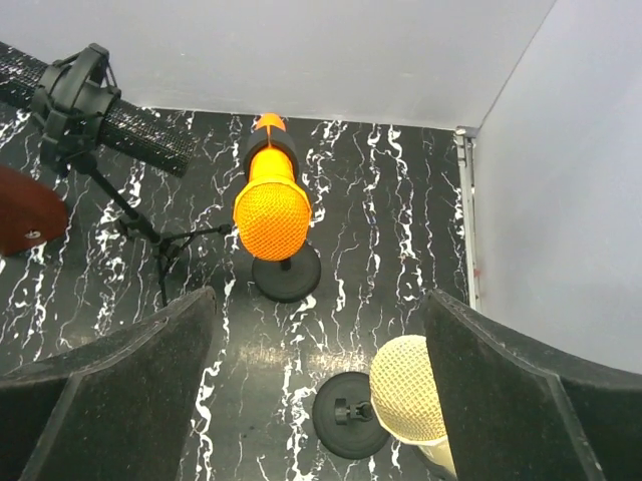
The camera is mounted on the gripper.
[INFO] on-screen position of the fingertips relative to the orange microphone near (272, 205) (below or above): Below.
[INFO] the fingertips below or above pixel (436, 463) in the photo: Above.
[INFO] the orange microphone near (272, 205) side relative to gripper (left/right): Left.
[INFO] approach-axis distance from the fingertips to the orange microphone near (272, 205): 3.4 inches.
